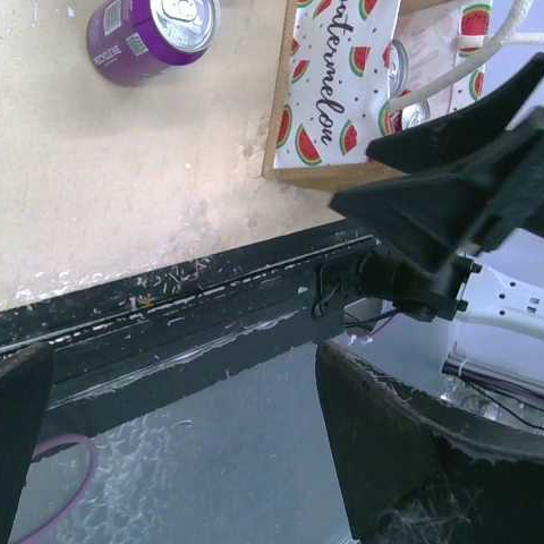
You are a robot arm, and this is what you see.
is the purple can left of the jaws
yes

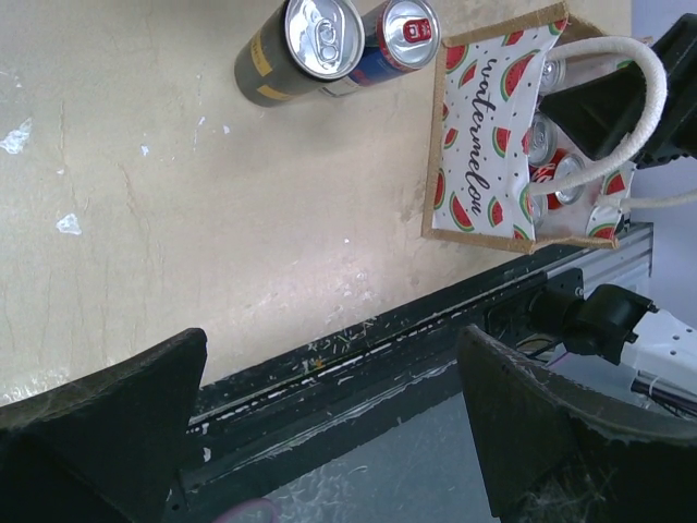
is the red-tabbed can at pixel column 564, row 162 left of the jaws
no

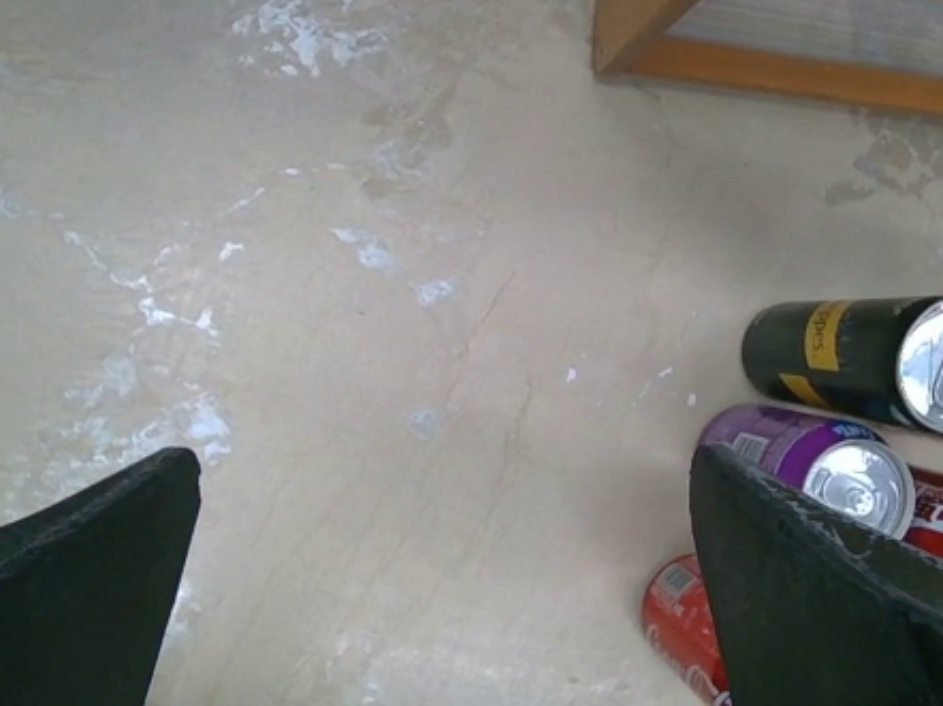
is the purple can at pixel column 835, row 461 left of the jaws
no

